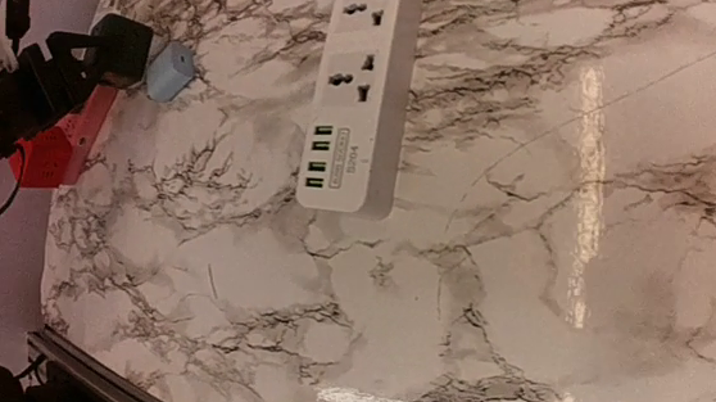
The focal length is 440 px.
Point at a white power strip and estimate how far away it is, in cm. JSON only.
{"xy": [349, 166], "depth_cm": 24.1}
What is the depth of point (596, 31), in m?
0.217
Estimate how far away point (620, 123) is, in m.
0.208
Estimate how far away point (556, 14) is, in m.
0.228
